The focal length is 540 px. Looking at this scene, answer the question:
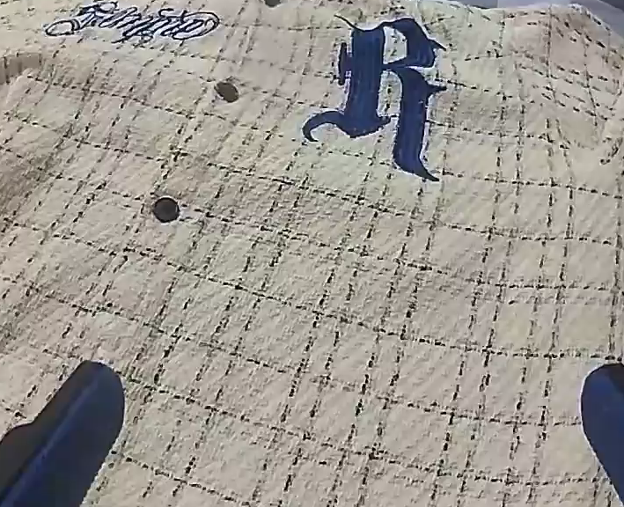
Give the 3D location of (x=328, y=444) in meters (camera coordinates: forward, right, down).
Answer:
(0.225, 0.006, 0.082)

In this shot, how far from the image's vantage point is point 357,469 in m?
0.22

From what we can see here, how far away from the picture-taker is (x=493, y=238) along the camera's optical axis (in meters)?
0.28

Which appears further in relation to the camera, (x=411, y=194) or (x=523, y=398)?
(x=411, y=194)

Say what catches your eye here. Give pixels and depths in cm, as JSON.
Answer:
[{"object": "cream checked button-up shirt", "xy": [264, 231], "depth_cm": 28.2}]

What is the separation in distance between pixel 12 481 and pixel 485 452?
0.20 metres

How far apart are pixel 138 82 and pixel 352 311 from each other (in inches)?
7.72

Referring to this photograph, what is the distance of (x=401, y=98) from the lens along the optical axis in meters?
0.33

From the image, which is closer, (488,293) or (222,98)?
(488,293)

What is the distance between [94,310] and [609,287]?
264 mm

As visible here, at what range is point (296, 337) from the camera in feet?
0.83

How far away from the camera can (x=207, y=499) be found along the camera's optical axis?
0.682 feet

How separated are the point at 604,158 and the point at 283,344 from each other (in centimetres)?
21.5

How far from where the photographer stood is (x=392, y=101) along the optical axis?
325mm

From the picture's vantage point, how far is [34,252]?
268 millimetres

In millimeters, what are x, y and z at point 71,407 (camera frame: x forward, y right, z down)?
(91, -44, 29)

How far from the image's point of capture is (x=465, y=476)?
8.55 inches
